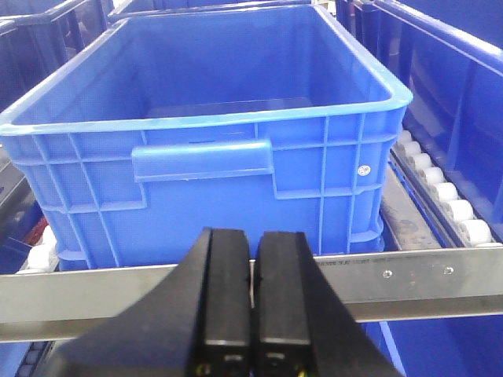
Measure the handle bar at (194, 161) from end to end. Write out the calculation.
Physical span ≈ 10.3 cm
Edge pixels: (134, 165), (272, 157)
Apparent span = sqrt((272 - 134)^2 + (165 - 157)^2) = 138 px
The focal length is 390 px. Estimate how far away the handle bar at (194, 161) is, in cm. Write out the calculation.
Distance = focal length * physical span / apparent span = 390 * 10.3 / 138 = 29.1 cm
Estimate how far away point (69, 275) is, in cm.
35.5
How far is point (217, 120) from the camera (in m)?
0.28
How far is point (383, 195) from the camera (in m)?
0.42
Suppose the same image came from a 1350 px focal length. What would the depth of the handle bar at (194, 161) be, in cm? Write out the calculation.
Distance = focal length * physical span / apparent span = 1350 * 10.3 / 138 = 100.8 cm
